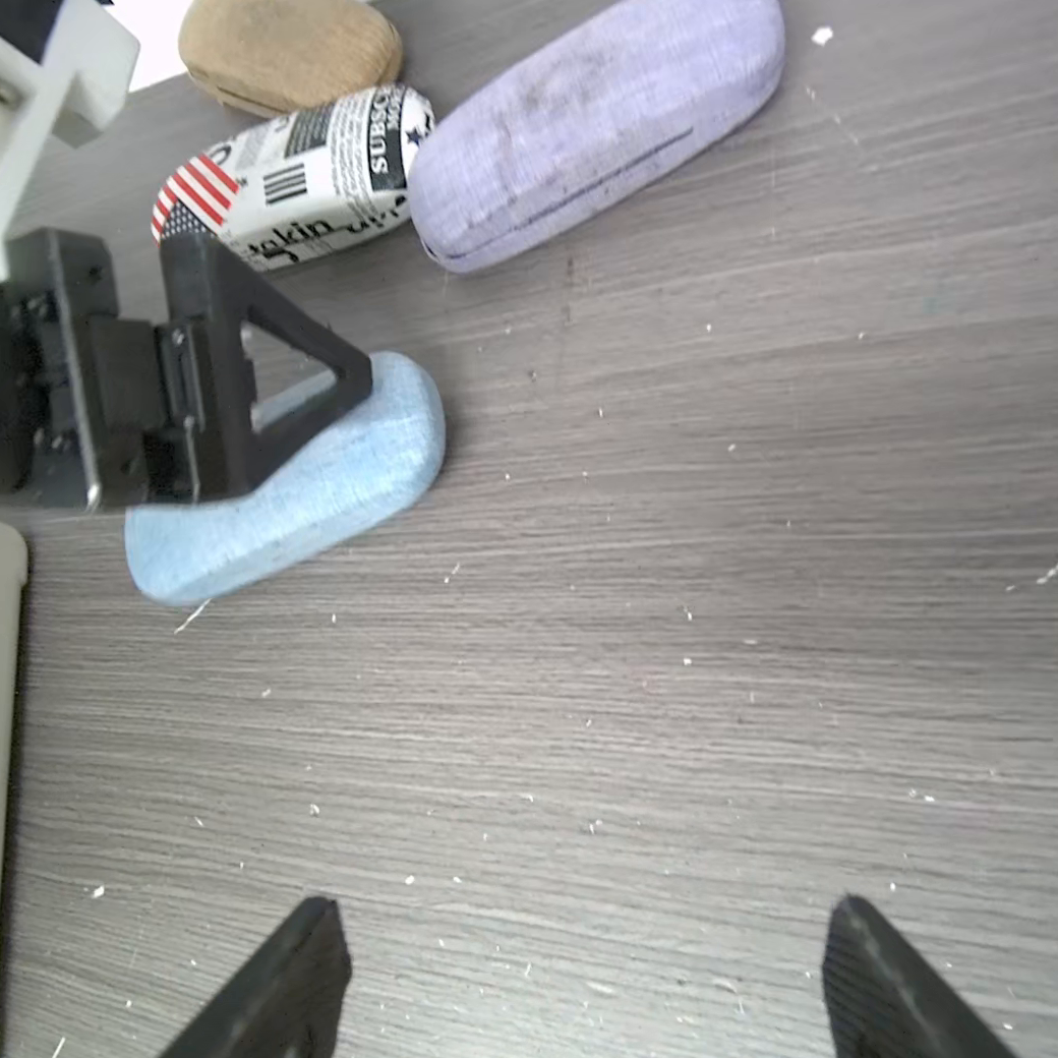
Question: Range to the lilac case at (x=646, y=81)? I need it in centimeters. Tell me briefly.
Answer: Roughly 25.0 cm from the viewpoint.

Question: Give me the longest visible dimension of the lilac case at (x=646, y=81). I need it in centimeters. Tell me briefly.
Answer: Maybe 15.7 cm.

